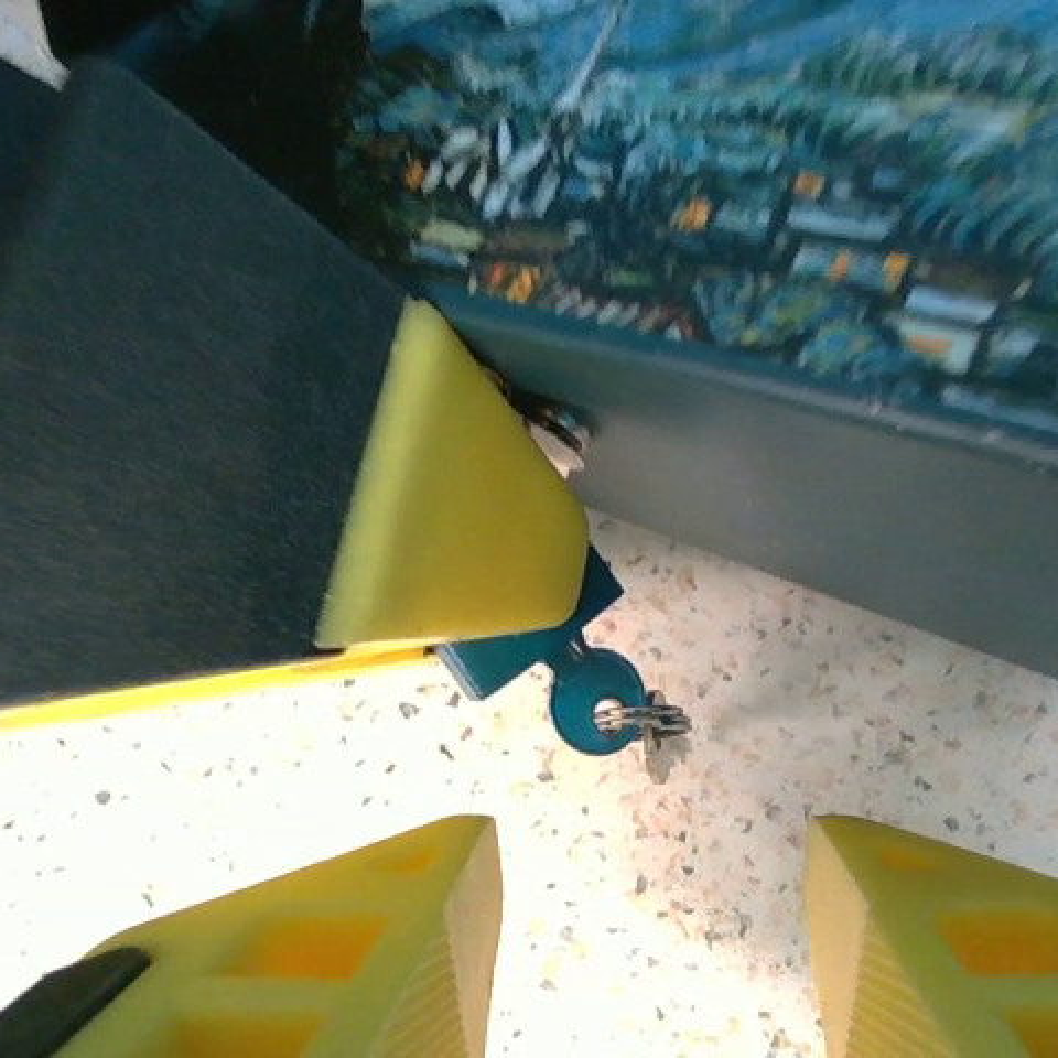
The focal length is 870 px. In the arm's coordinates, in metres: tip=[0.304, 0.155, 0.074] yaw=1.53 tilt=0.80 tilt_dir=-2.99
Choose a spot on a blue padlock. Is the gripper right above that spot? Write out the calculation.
Blue padlock: pixel (508, 653)
Going straight down, the gripper lands at: (718, 845)
Offset right in the picture ≈ -0.021 m
Offset up in the picture ≈ 0.025 m
Picture right, in the arm's axes = (cos(yaw), sin(yaw)) = (cos(1.53), sin(1.53)) = (0.041, 0.999)
Picture up, in the arm's axes = (-sin(yaw), cos(yaw)) = (-0.999, 0.041)
Move = offset right · picture right + offset up · picture up = -0.021 · (0.041, 0.999) + 0.025 · (-0.999, 0.041) = (-0.026, -0.020) m
New position = tip + move = (0.304, 0.155) + (-0.026, -0.020) = (0.278, 0.135) m
Distance to move = √((-0.026)² + (-0.020)²) = 0.033 m
Lined up (within 0.02 m)? 0.033 ≥ 0.02, so no
